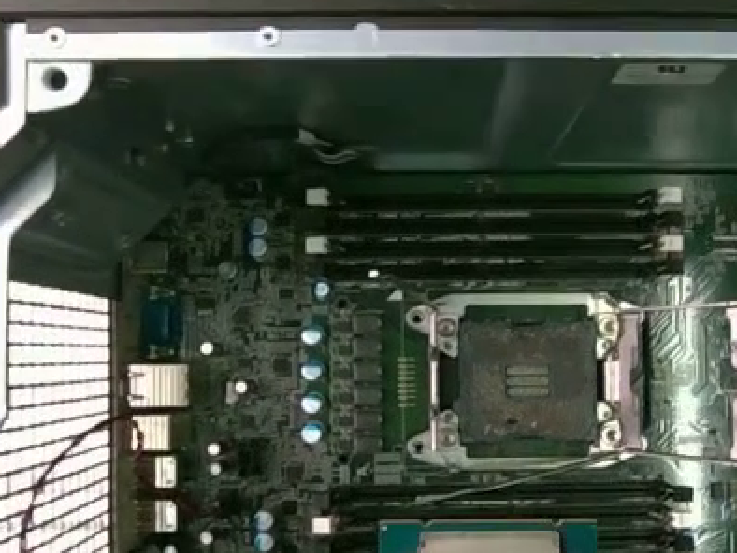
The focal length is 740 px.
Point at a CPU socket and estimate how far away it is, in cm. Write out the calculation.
Position in the image: (535, 372)
Endpoints: (431, 381), (644, 381)
Size in the image = 644 - 431 = 213 px
True size ≈ 9.2 cm
Depth = focal length × true size / size in the image = 740 × 9.2 / 213 = 32.0 cm
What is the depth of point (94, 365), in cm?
26.8
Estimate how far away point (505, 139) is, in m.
0.27
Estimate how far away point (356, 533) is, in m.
0.31
